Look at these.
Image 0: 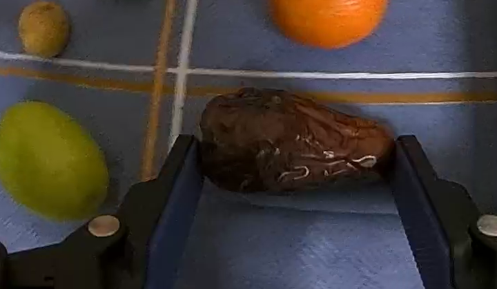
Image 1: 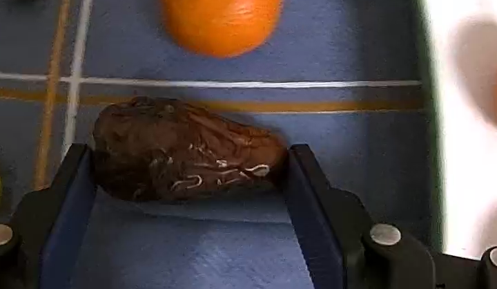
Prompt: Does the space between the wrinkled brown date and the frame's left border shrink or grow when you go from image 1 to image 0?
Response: grow

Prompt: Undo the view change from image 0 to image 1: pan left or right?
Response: left

